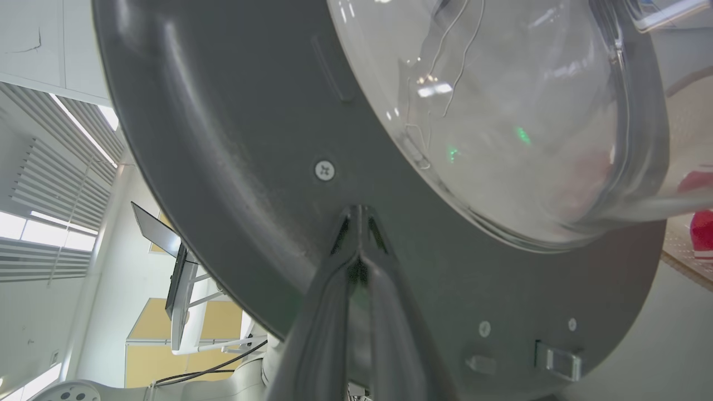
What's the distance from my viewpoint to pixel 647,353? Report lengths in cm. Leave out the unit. 40.9
